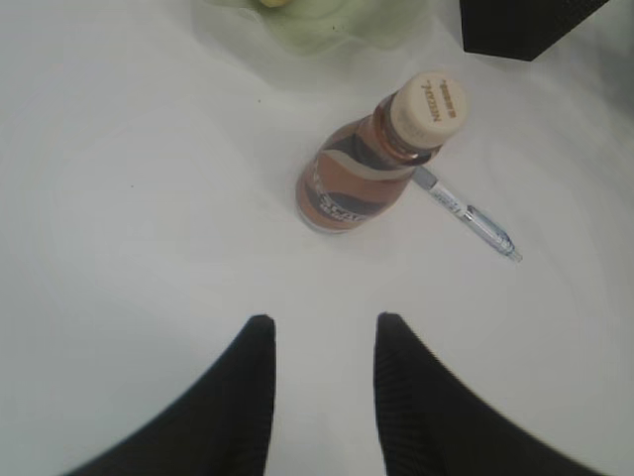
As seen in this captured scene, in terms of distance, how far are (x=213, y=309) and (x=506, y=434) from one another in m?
0.276

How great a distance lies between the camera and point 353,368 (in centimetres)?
34.6

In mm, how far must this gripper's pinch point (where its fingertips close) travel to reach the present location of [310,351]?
227

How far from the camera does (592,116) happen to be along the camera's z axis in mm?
464

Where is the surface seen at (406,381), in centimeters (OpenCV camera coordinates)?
(1.6, 2.8, 8.7)

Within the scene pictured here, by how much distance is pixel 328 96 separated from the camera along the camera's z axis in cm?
39.0

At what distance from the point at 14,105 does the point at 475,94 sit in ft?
1.170

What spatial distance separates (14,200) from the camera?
309 mm

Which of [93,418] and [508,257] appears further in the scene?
[508,257]

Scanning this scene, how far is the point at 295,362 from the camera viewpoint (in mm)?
335

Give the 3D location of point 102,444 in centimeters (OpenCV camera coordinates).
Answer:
(-12.7, 13.2, 29.2)

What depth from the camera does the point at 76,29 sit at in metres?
0.345

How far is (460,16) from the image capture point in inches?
17.57

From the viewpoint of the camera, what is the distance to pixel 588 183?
44.5cm

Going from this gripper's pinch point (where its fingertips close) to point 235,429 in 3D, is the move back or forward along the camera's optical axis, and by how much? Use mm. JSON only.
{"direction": "back", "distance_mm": 48}

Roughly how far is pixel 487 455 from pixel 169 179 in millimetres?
307

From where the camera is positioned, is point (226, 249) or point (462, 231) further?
point (462, 231)

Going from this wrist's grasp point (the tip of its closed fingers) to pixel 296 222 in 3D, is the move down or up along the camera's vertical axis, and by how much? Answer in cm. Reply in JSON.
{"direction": "up", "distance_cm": 3.1}

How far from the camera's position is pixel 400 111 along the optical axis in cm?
21.6

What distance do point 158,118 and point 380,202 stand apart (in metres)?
0.174

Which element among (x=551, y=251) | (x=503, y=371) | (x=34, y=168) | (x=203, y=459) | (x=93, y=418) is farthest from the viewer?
(x=551, y=251)

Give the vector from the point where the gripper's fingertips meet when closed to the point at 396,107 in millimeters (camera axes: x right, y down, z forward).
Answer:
(33, -83, 98)

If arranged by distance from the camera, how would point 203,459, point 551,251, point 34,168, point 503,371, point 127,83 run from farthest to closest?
point 551,251 → point 503,371 → point 127,83 → point 34,168 → point 203,459

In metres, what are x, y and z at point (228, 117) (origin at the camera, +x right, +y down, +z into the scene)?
(-0.066, -0.077, 0.362)

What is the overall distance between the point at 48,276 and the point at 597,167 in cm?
45.7

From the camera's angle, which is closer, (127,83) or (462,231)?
(127,83)

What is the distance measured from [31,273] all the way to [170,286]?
0.083 meters
